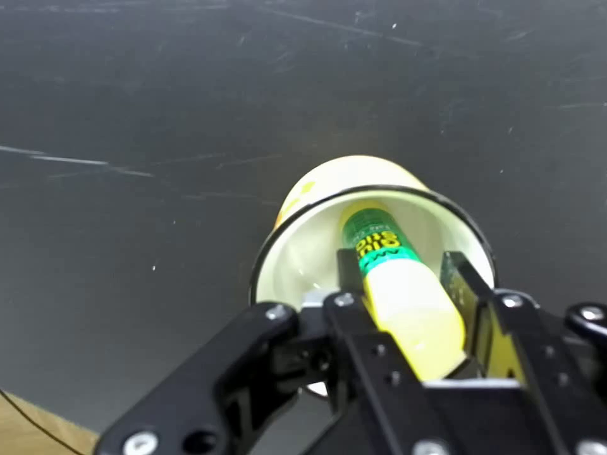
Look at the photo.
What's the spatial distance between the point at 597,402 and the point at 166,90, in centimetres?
Approx. 22.3 cm.
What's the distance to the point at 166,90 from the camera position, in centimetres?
Approx. 23.8 cm.
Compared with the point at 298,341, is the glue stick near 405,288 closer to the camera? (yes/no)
No.
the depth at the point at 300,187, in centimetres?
Approx. 22.9 cm.
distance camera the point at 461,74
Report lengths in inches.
Approx. 9.1 in.
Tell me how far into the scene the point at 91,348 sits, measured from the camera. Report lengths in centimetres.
Approx. 29.1 cm.
